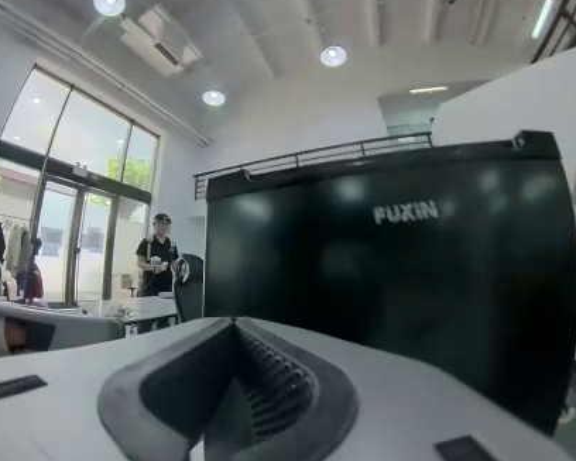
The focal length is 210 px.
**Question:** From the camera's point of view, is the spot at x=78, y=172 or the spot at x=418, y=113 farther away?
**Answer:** The spot at x=418, y=113

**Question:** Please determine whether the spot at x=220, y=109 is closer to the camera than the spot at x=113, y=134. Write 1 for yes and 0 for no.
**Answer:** 0

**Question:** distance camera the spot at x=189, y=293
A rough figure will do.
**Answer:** About 1.0 m

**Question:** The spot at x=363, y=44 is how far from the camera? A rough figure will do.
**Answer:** About 4.2 m

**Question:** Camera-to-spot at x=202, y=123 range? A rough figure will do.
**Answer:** About 5.7 m

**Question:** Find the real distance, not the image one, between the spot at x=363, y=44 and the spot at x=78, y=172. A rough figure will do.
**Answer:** About 7.1 m

